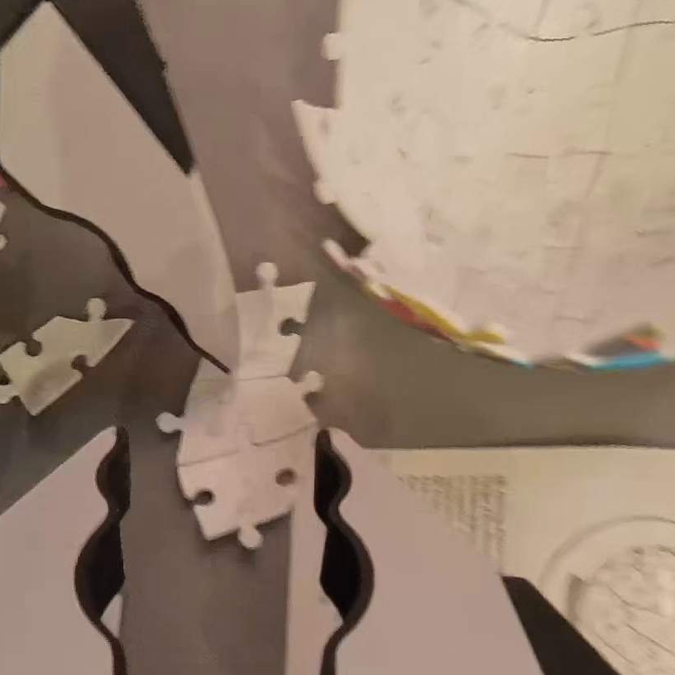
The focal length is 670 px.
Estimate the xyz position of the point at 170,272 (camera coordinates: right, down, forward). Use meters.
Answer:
(-0.040, -0.014, 0.159)

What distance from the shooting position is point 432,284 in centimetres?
19.0

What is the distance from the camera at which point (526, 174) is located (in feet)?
0.71

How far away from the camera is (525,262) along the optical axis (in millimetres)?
205

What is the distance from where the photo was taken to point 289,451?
0.610ft

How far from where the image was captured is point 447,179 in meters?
0.21

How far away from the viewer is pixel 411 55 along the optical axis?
208 mm

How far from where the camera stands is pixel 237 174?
0.740 feet

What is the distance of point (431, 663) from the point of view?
76mm

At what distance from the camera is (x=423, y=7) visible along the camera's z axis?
0.21 meters
